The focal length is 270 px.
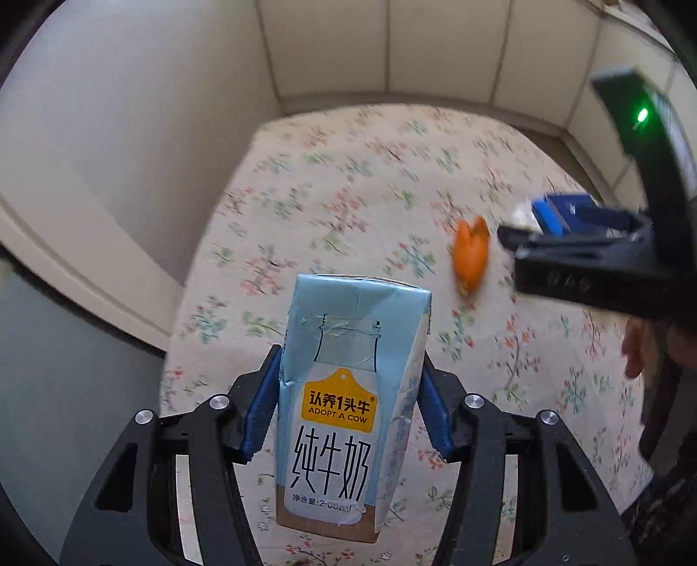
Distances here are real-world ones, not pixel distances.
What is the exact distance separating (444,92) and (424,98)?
0.083 meters

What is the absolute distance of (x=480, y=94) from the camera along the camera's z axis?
0.713m

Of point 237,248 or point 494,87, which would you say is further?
point 494,87

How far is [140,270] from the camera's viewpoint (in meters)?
0.192

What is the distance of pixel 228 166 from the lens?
0.542 m

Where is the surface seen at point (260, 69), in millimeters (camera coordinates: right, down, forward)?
(-272, -667, 598)

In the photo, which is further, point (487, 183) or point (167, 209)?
point (167, 209)

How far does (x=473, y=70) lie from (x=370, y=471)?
3.485ft

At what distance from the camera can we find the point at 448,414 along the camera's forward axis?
0.236ft

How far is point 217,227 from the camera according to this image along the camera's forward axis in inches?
10.61

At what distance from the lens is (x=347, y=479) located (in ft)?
0.262

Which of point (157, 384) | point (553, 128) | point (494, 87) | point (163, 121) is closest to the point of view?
point (157, 384)

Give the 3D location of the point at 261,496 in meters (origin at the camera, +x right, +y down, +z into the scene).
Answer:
(-0.067, 0.165, 0.152)

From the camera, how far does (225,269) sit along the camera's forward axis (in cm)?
24.4

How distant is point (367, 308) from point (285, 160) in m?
0.291

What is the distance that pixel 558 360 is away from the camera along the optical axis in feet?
0.609

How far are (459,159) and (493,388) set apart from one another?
27.1 centimetres

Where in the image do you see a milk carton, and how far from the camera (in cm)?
(345, 400), 8.7 cm
